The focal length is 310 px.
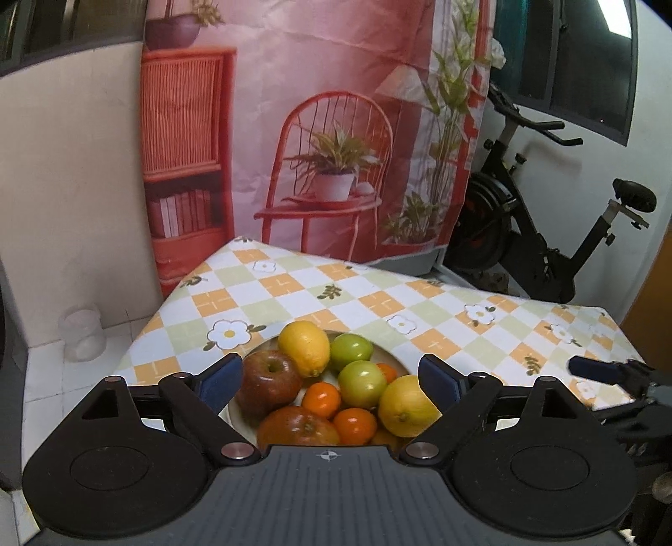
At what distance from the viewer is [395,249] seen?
1.224 metres

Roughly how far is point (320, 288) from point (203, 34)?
604 millimetres

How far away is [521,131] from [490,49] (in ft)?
1.687

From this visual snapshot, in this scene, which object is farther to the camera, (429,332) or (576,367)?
(429,332)

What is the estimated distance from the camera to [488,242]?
1.341m

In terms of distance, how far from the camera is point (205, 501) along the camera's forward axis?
1.68 inches

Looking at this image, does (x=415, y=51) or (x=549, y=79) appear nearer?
(x=415, y=51)

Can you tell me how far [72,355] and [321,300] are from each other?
101.2cm

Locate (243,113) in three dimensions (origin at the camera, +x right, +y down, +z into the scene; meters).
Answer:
(-0.202, -0.401, 0.640)

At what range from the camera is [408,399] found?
246mm

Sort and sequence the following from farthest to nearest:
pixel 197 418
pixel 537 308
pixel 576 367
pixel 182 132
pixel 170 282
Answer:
pixel 170 282 → pixel 182 132 → pixel 537 308 → pixel 576 367 → pixel 197 418

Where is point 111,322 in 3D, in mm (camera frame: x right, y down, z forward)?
(-833, 146, 983)

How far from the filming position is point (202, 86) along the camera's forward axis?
549 millimetres

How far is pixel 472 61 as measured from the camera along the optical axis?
91.1 centimetres

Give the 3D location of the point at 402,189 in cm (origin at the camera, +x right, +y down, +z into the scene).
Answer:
(26.4, -34.1, 108.0)

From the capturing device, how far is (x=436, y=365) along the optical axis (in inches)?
4.76

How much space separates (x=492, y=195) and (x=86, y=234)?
5.283 feet

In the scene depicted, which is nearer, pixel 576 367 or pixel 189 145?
pixel 576 367

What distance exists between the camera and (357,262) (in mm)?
1141

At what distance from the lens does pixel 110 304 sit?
37.45 inches

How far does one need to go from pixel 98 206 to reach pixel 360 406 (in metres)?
0.976

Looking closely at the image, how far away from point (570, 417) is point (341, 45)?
35.45 inches

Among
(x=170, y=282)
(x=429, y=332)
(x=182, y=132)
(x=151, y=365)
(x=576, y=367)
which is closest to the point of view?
(x=576, y=367)
